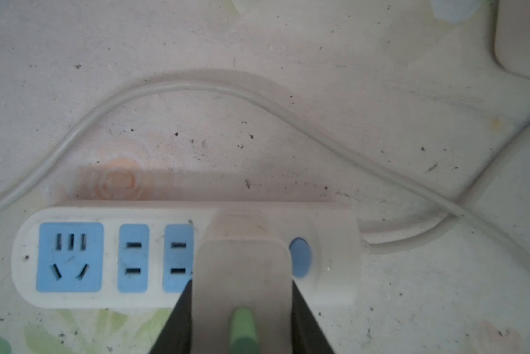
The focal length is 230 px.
Does the extended centerline of the gripper come within 35 millimetres of the power strip at 99,253? Answer yes or no.

No

how far till the fingertips are even with the power strip at 99,253
Give it in millimetres. No need to be exact.

30 millimetres

